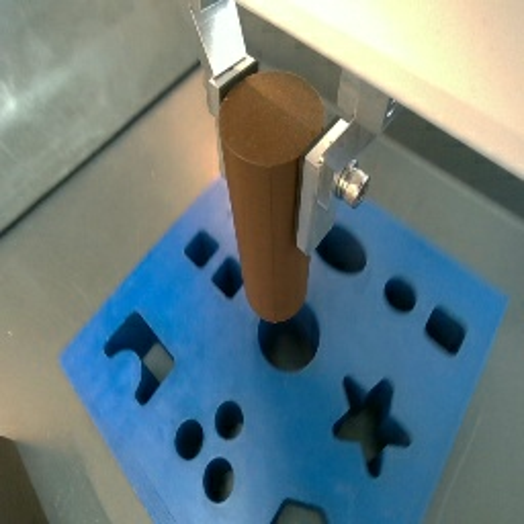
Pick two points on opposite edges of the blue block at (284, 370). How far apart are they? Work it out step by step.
True size ≈ 24.5 cm
Edges: (108, 301), (453, 437)
Apparent size = √((453 - 108)² + (437 - 301)²) = 371 px
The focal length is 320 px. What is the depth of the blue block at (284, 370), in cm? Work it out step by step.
Depth = focal length · true size / apparent size = 320 · 24.5 / 371 = 21.1 cm
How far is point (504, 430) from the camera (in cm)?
23.1
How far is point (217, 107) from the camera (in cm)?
13.0
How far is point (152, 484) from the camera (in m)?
0.191
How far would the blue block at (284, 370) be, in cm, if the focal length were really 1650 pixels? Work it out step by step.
Depth = focal length · true size / apparent size = 1650 · 24.5 / 371 = 109.0 cm
